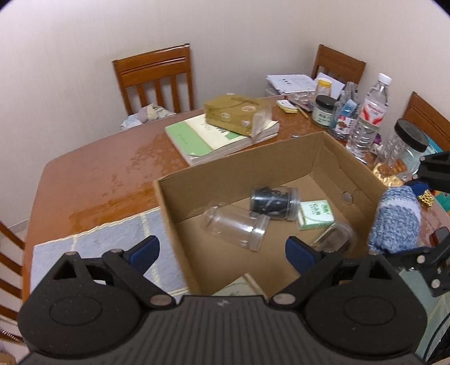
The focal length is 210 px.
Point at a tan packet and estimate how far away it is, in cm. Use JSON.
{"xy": [236, 114], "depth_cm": 41.9}
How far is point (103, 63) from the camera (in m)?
0.75
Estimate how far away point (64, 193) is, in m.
0.38
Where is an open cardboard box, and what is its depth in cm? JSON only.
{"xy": [309, 157], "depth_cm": 35.5}
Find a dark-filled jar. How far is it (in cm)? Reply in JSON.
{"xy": [274, 202], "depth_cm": 30.7}
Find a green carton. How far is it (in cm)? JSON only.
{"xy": [316, 215], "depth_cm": 31.1}
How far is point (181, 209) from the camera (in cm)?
30.8
